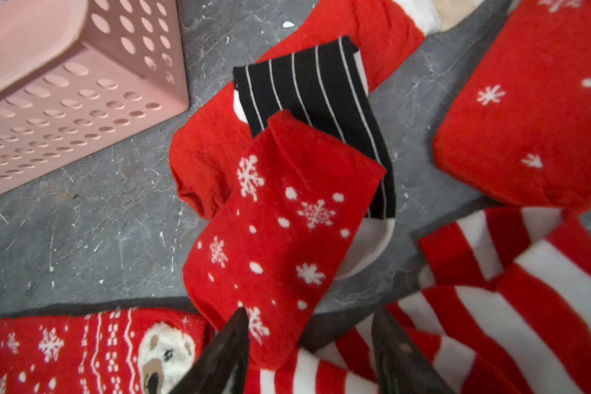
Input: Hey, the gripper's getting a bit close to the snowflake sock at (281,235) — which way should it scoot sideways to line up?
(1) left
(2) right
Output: 1
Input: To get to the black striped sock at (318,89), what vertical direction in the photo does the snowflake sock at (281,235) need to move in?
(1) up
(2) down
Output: 1
